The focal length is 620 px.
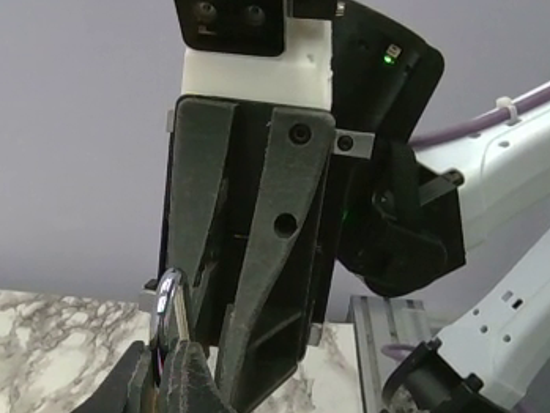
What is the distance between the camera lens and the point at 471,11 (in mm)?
675

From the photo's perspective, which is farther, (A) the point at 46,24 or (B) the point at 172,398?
(A) the point at 46,24

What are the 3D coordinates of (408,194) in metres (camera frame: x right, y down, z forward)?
(0.068, -0.005, 0.333)

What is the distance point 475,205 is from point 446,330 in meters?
0.166

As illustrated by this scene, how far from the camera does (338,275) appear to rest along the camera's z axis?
0.805 meters

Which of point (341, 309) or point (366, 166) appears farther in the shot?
point (341, 309)

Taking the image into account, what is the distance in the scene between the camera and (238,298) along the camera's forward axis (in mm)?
201

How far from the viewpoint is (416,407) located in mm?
477

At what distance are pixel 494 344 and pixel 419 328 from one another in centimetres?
31.3

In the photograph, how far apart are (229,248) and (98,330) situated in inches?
21.05

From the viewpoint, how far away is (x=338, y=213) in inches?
9.89

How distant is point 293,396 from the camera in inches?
25.56

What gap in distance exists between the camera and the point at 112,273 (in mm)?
814

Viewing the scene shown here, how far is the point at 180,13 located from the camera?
231 millimetres

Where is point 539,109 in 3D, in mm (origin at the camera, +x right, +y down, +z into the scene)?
(153, -55, 392)

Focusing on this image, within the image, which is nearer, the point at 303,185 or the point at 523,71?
the point at 303,185

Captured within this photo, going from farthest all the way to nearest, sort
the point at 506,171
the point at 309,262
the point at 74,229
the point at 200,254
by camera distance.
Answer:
1. the point at 74,229
2. the point at 506,171
3. the point at 309,262
4. the point at 200,254

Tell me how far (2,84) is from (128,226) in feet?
0.745

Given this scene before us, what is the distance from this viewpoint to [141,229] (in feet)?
2.577

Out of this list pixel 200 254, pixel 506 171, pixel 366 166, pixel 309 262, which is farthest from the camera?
pixel 506 171

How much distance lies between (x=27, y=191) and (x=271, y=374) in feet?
2.078

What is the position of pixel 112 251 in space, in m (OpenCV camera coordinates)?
(-0.215, 0.059, 0.800)

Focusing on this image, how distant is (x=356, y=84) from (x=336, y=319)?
0.563m
